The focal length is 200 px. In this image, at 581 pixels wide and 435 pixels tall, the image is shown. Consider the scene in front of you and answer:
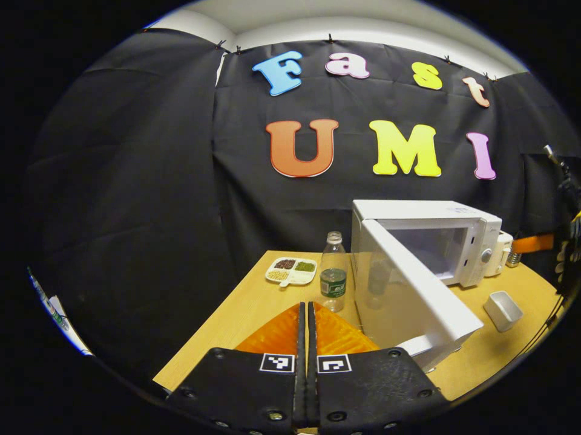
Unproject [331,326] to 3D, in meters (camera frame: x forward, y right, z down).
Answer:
(0.097, 0.023, 0.075)

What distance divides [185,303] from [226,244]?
35.8 centimetres

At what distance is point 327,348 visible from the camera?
75 millimetres

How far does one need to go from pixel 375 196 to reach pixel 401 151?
0.259 m

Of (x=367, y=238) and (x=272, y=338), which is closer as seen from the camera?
(x=272, y=338)

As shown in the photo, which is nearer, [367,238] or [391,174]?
[367,238]

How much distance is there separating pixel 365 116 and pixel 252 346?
89.3cm

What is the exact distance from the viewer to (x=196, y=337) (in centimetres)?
30.4

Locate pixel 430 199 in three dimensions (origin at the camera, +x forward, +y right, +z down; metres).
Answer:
(0.679, 0.602, -0.093)

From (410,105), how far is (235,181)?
895mm

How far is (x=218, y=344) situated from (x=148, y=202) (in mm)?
545

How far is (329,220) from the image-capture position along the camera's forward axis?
76.4 centimetres

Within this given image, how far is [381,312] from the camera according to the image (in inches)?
8.03

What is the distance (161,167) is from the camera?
56.0 cm

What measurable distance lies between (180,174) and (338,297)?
0.693m

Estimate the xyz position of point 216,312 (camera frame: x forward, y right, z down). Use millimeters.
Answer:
(397, -189, 261)

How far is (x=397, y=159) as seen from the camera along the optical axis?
2.261ft

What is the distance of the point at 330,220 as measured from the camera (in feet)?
2.503

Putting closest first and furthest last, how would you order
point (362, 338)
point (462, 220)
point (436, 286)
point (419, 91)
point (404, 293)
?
point (362, 338)
point (436, 286)
point (404, 293)
point (462, 220)
point (419, 91)

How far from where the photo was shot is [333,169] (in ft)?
2.414

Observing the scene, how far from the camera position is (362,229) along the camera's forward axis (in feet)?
1.183

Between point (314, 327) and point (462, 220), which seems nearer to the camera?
point (314, 327)

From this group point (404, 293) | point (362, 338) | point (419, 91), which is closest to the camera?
point (362, 338)
